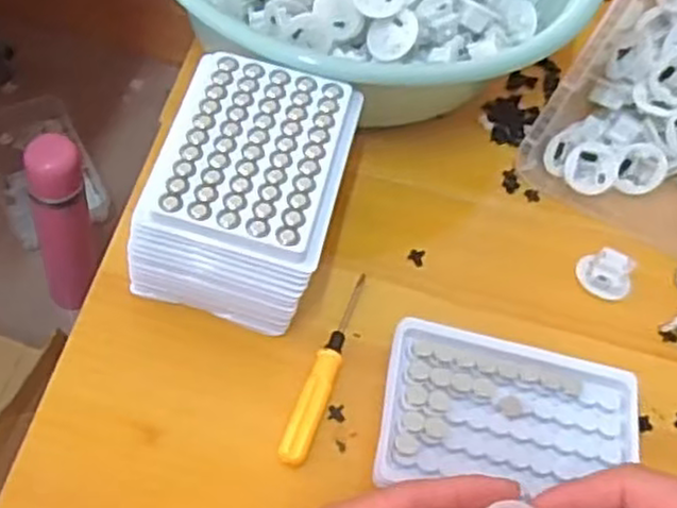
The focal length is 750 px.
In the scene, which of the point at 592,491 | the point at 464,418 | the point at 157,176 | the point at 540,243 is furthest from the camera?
the point at 540,243

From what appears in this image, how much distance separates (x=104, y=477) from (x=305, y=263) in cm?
15.5

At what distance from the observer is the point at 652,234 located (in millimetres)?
533

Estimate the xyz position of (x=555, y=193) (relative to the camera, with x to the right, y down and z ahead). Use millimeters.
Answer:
(136, -38, 537)

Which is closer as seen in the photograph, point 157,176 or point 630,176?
point 157,176

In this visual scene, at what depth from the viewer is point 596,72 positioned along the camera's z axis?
1.802 feet

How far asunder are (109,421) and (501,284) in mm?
261

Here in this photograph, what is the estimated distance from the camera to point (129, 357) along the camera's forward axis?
41.7 centimetres

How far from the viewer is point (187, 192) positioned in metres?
0.376

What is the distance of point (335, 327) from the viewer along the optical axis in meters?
0.451

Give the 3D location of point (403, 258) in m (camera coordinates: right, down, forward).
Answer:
(0.037, 0.004, 0.491)

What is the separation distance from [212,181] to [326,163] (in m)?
0.063

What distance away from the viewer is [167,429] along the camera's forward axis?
0.399 m

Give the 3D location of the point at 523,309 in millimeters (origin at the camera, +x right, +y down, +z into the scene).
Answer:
(110, 36, 499)

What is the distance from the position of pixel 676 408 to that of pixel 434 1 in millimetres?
281

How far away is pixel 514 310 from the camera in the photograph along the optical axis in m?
0.498

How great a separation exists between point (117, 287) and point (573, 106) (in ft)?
1.090

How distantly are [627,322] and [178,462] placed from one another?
0.941 ft

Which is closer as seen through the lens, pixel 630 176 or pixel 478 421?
pixel 478 421

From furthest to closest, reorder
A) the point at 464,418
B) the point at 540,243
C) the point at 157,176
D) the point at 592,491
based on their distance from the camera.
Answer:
the point at 540,243
the point at 464,418
the point at 157,176
the point at 592,491

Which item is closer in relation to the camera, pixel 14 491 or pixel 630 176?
pixel 14 491

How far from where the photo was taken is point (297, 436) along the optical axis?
0.402m

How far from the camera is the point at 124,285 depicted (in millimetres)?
439
